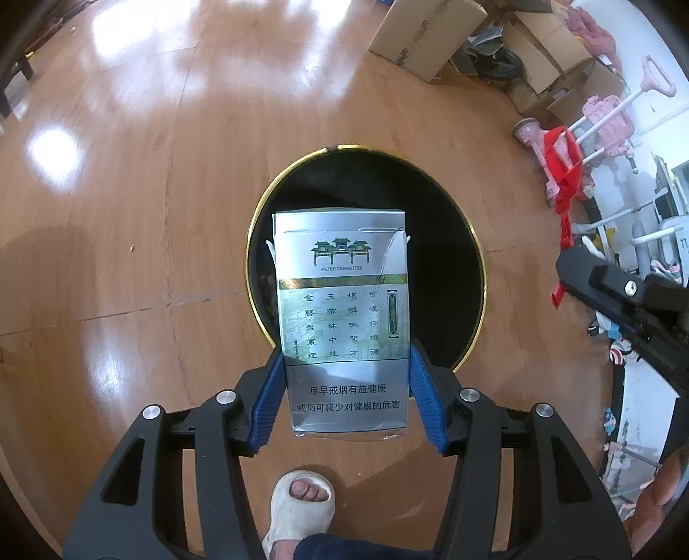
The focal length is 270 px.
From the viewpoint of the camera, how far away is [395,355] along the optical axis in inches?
4.24

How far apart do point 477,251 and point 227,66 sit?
0.762 meters

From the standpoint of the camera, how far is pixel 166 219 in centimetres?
38.7

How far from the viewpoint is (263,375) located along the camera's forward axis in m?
0.087

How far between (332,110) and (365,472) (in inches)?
31.92

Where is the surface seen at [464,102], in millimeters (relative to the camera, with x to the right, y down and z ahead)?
(478, -713, 819)

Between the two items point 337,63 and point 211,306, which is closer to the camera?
point 211,306

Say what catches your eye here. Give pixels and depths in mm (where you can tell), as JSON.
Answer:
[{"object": "pink toy cart", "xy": [603, 125]}, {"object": "white slipper", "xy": [301, 504], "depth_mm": 312}, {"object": "wooden floor", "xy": [128, 215], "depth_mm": 359}]

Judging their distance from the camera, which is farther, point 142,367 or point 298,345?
point 142,367

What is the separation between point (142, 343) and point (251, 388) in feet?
1.322

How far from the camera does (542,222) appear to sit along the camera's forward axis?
2.664 ft

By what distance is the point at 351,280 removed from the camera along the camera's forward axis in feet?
0.352

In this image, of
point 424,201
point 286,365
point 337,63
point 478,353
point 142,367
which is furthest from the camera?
point 337,63

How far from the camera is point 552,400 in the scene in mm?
651

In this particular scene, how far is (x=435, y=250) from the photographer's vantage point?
0.297 metres

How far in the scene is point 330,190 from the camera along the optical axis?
240 millimetres

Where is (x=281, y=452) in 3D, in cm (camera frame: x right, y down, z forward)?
(-11.1, 29.8, 37.3)

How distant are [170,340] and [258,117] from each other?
1.602 ft
